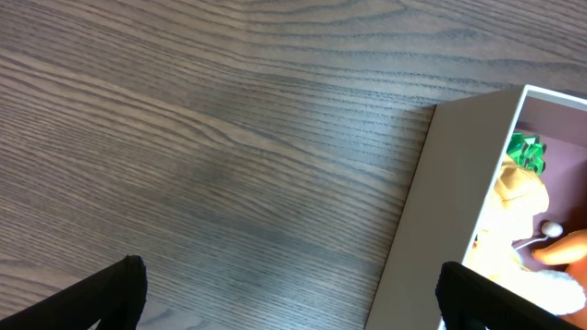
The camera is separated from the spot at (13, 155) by 239 millimetres.
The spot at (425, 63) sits 224 millimetres from the camera.
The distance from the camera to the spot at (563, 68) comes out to 221 millimetres.
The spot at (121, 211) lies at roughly 241 millimetres from the camera.
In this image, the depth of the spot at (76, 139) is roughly 237 millimetres.
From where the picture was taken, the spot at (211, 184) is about 237 millimetres away.
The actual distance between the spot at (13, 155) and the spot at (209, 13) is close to 194 millimetres.
